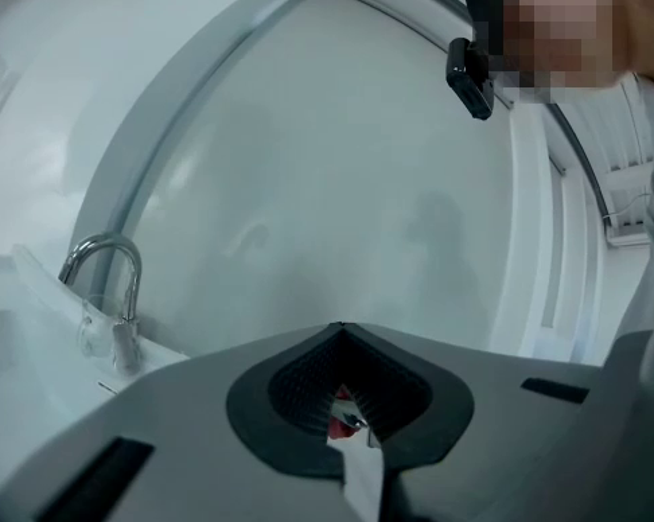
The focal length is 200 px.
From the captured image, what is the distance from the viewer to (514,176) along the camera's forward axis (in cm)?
88.3

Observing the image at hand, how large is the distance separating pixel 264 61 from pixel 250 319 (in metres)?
0.881

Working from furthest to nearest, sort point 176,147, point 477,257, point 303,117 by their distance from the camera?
point 477,257 → point 303,117 → point 176,147

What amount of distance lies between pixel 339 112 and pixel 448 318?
2.947 feet

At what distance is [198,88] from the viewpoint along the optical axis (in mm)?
467

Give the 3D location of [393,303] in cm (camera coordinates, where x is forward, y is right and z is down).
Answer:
(66.9, 22.3, 14.7)

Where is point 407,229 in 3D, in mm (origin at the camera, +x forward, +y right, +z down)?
(674, 281, -107)

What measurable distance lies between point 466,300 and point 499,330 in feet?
1.167

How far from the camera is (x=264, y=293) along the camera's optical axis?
0.562 metres

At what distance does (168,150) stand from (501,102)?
1949 mm

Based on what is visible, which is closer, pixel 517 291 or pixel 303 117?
pixel 303 117

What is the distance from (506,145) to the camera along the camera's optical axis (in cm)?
87.2

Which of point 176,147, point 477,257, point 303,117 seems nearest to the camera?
point 176,147

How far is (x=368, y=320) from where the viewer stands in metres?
0.644

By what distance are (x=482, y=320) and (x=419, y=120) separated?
970mm

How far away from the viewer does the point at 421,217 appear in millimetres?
690

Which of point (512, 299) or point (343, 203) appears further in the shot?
point (512, 299)

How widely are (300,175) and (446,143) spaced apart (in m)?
0.684

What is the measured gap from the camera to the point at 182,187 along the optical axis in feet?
1.602

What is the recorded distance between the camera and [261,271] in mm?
558

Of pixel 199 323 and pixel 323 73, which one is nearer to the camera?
pixel 199 323

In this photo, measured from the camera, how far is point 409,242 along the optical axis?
678 millimetres

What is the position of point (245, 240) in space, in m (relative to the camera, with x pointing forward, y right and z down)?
(0.543, -0.226, -0.054)
